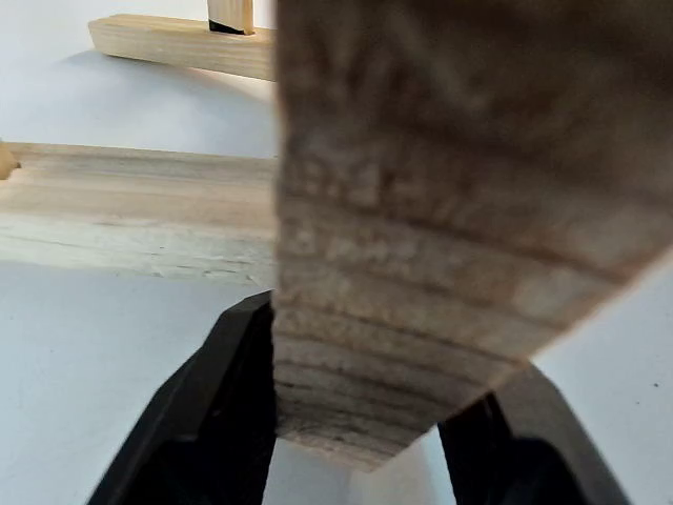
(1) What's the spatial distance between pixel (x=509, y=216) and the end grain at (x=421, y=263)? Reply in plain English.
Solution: The distance from pixel (x=509, y=216) to the end grain at (x=421, y=263) is 12 mm.
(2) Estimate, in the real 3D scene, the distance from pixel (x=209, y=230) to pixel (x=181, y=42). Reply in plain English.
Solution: Between pixel (x=209, y=230) and pixel (x=181, y=42), the distance is 264 mm.
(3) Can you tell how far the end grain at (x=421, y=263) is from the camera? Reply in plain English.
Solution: The estimated depth of the end grain at (x=421, y=263) from the camera is 43 mm.
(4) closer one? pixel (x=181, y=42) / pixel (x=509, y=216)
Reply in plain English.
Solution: Between pixel (x=509, y=216) and pixel (x=181, y=42), the nearer to the camera turns out to be pixel (x=509, y=216).
